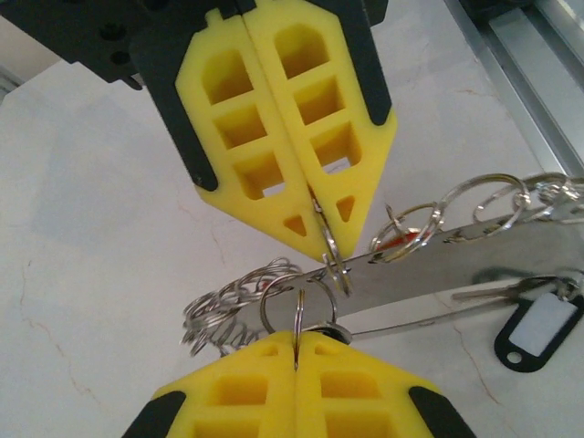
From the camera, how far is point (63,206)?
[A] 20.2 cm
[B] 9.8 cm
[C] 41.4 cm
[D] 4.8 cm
[C] 41.4 cm
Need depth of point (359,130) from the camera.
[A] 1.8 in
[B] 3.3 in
[B] 3.3 in
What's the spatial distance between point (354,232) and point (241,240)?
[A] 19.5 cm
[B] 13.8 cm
[A] 19.5 cm
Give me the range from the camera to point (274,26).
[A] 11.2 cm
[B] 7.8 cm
[B] 7.8 cm
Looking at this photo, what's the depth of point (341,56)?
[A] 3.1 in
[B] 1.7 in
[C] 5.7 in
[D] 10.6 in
[A] 3.1 in
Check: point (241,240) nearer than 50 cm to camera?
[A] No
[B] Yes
[B] Yes
